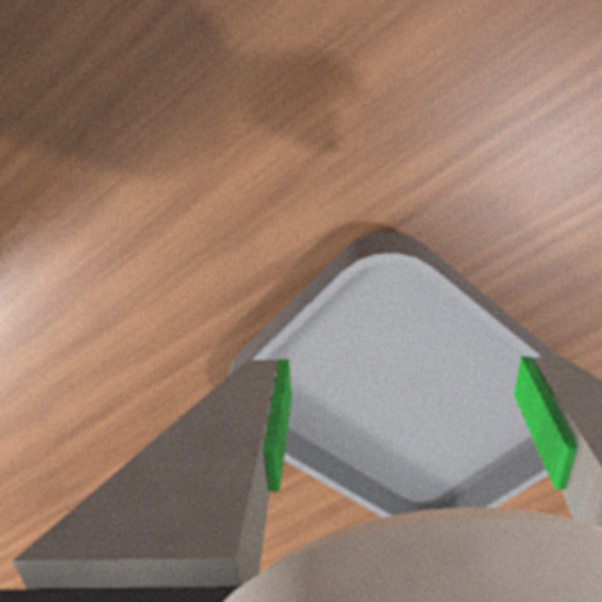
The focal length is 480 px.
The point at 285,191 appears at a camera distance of 183 millimeters.
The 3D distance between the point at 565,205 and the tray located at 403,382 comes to 107 millimeters.
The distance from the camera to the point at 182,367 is 239 millimeters.
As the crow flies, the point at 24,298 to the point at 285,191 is 128 millimeters.
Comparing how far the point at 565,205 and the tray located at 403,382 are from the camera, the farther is the tray located at 403,382.
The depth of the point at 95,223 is 198 millimeters.
